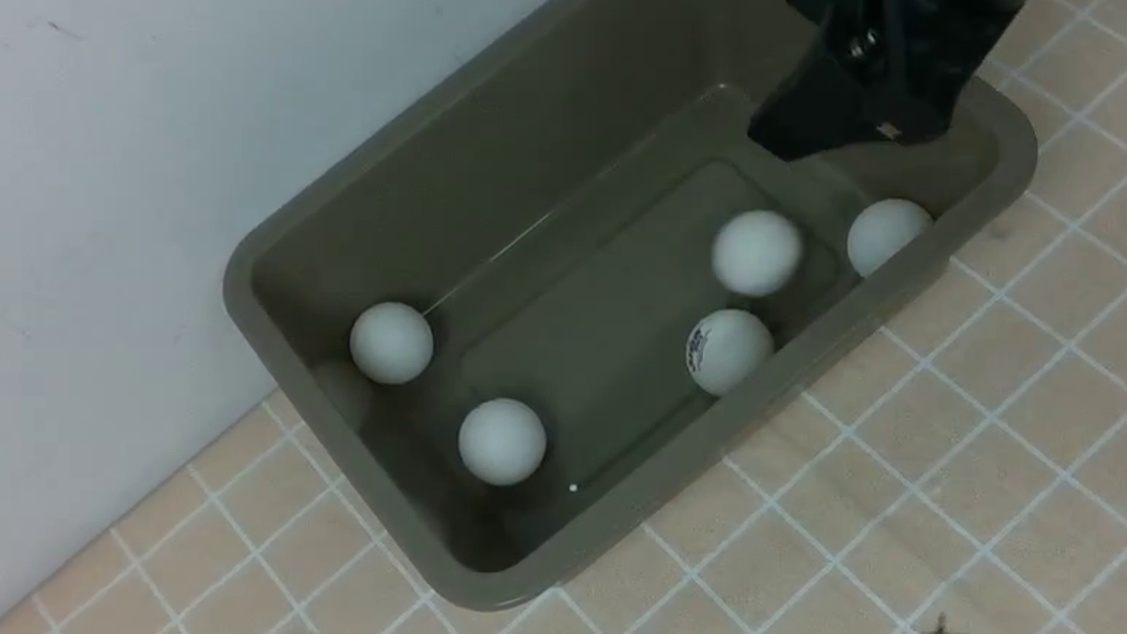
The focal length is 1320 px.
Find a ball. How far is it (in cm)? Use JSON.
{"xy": [757, 239], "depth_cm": 60.6}
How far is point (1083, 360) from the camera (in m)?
0.58
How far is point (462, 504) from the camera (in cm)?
60.3
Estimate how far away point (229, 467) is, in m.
0.66
